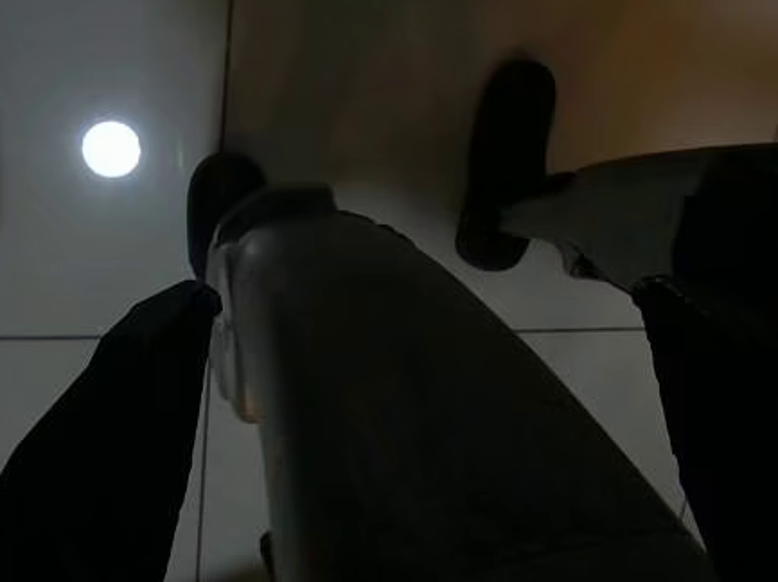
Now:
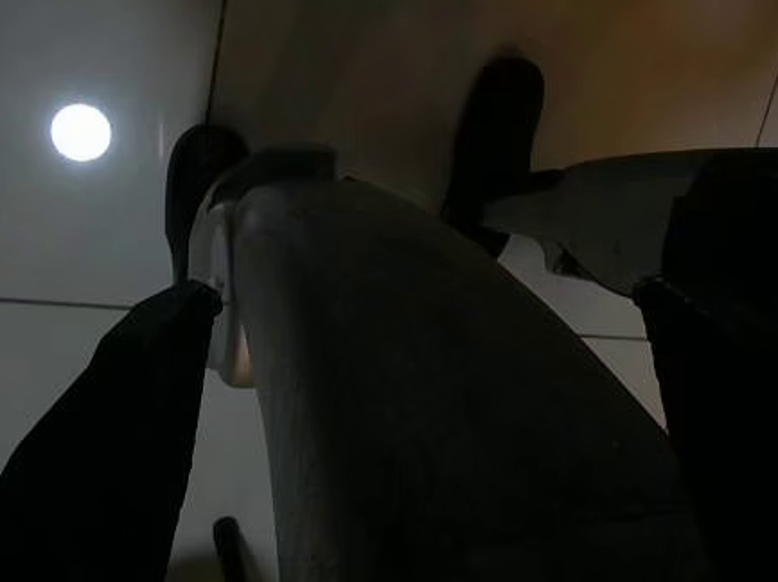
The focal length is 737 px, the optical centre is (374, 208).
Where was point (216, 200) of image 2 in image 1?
[221, 240]
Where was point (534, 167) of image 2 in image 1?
[550, 170]
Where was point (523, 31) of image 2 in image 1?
[529, 33]
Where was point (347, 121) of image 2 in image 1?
[360, 137]
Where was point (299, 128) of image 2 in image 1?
[312, 148]
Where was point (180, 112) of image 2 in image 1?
[197, 135]
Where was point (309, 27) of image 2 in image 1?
[315, 49]
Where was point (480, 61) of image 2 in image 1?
[488, 68]
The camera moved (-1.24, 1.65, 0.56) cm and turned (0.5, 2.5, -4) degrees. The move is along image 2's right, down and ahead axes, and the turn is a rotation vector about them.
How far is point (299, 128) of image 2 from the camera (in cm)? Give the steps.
In image 1: (312, 148)
Lens distortion: small
Without the rotation = (312, 148) rotated by (-0.5, -2.5, 4) degrees = (284, 149)
Shift in y = 149 - 128 = 21 px
Pixels from centre = 149 - 208 = -59 px
Depth = (focal length · move down - pixels from centre · move ahead) / shift = (737 · 1.65 - (-59) · 0.56) / 21 = (1216.05 - (-33.04)) / 21 = 1249.09 / 21 = 59.5 cm
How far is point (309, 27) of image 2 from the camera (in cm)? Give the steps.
In image 1: (315, 49)
Lens distortion: small
Without the rotation = (315, 49) rotated by (-0.5, -2.5, 4) degrees = (294, 50)
Shift in y = 50 - 27 = 23 px
Pixels from centre = 50 - 208 = -158 px
Depth = (focal length · move down - pixels from centre · move ahead) / shift = (737 · 1.65 - (-158) · 0.56) / 23 = (1216.05 - (-88.48)) / 23 = 1304.53 / 23 = 56.7 cm
